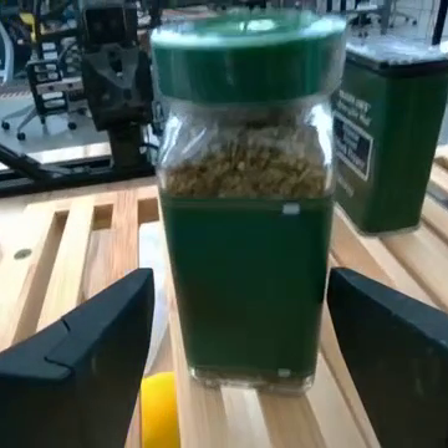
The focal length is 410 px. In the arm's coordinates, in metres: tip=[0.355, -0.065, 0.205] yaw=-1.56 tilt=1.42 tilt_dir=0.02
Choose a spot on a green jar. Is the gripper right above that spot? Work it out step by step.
Green jar: at (249, 64)
Where the gripper would land: (248, 401)
Error right in the image ≈ 0.003 m
Error up in the image ≈ -0.008 m, ignoring height (the point only appears above the landing spot because of the viewpoint)
Image right, in the arm's axes = (cos(yaw), sin(yaw)) = (cos(-1.56), sin(-1.56)) = (0.011, -1.000)
Image up, in the arm's axes = (-sin(yaw), cos(yaw)) = (1.000, 0.011)
Move = error right × image right + error up × image up = 0.003 × (0.011, -1.000) + (-0.008) × (1.000, 0.011) = (-0.008, -0.003) m
Goal = tip + move = (0.355, -0.065) + (-0.008, -0.003) = (0.347, -0.068) m
Distance to move = √((-0.008)² + (-0.003)²) = 0.009 m
Lined up (within 0.02 m)? 0.009 < 0.02, so yes
